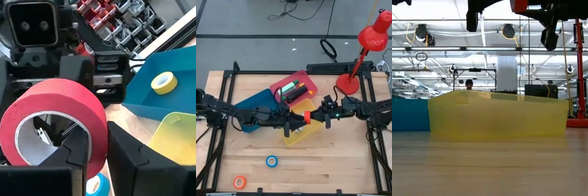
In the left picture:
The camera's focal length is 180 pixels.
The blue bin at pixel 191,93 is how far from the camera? Looks like 15.9 inches.
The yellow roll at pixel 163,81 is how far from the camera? Looks like 17.9 inches.
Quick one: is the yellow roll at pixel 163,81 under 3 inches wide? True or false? True
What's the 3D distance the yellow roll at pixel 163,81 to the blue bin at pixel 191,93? My estimate is 2.8 inches.
